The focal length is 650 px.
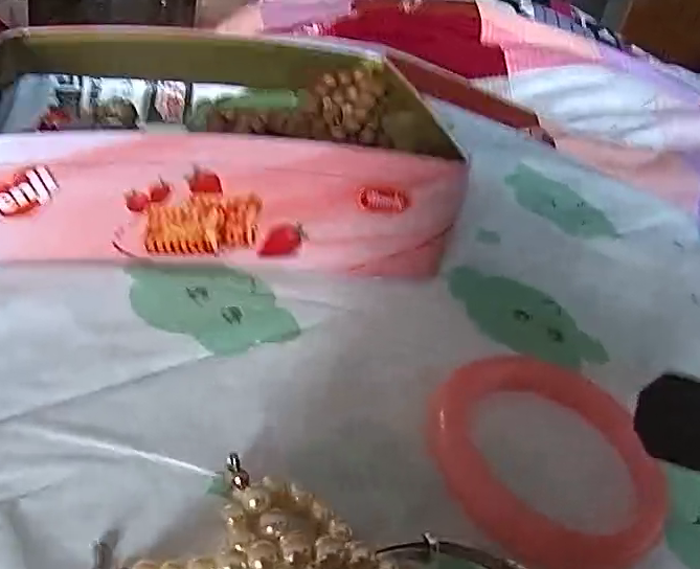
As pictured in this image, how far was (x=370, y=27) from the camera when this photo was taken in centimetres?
84.1

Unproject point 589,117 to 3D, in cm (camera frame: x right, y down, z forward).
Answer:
(27.6, -20.8, 70.2)

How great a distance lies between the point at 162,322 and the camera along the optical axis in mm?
189

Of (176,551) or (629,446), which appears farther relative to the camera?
(629,446)

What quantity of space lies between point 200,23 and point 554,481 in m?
3.23

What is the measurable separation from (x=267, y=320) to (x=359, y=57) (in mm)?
196

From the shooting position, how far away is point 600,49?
2.842ft

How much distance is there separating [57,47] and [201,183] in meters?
0.17

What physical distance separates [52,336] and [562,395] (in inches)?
6.30

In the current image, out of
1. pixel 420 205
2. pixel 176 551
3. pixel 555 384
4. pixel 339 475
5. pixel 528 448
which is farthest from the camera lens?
pixel 420 205

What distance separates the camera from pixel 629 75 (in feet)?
2.52

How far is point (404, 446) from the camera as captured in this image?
0.17 meters

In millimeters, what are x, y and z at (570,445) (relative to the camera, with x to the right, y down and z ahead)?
(69, 46, 186)

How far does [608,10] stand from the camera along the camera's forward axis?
2899 millimetres

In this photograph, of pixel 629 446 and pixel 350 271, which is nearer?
pixel 629 446

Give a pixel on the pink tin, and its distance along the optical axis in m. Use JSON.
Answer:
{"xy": [185, 215], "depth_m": 0.211}

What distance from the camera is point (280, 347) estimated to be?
0.627 ft

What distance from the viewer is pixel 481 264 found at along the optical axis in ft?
0.86
